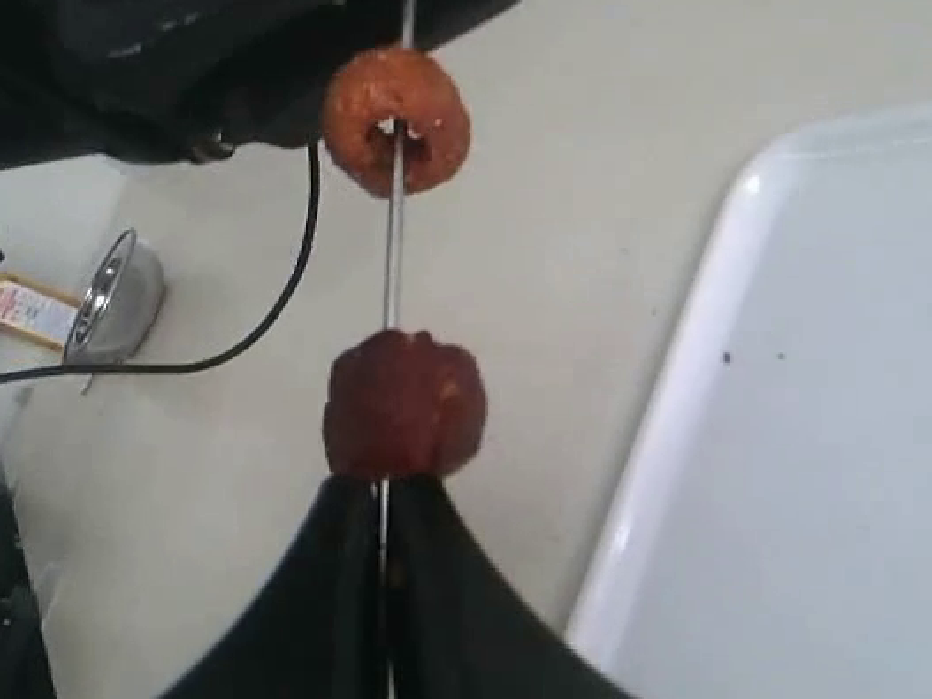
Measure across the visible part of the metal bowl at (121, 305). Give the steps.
True span: about 18.9 cm
Edges: (94, 363), (147, 246)
Span in the image = sqrt((147 - 94)^2 + (363 - 246)^2) = 128 px
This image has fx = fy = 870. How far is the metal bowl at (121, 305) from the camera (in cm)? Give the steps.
Depth = focal length * true span / span in the image = 870 * 18.9 / 128 = 128.5 cm
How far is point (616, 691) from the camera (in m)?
0.07
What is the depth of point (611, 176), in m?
0.46
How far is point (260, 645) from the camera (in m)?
0.08
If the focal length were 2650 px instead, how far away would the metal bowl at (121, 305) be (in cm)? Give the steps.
Depth = focal length * true span / span in the image = 2650 * 18.9 / 128 = 391.3 cm
